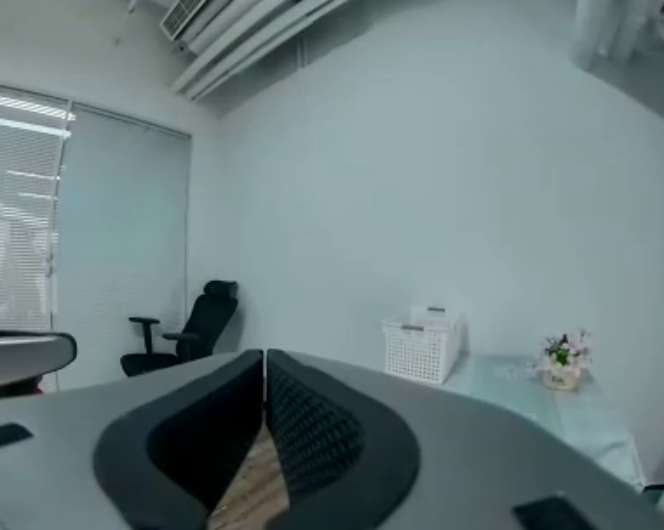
> How far does the surface at (386, 183) lie from the point of view of this shot? Roughly is fine.
~138 cm.
> How far is the surface at (194, 292) located from the surface at (30, 295)? Roughly is fine.
~126 cm.
> which one is more distant the surface at (211, 269) or the surface at (171, 234)
The surface at (211, 269).
> Is the surface at (413, 349) located more distant from the camera compared to the surface at (302, 276)?
No.
